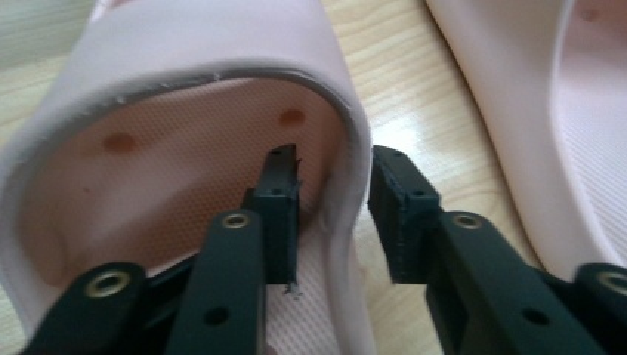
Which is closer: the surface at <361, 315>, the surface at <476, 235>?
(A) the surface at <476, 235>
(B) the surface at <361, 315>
A
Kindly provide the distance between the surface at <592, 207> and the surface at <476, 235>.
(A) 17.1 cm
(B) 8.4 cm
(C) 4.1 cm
B
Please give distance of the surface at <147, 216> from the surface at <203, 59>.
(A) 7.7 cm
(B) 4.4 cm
A
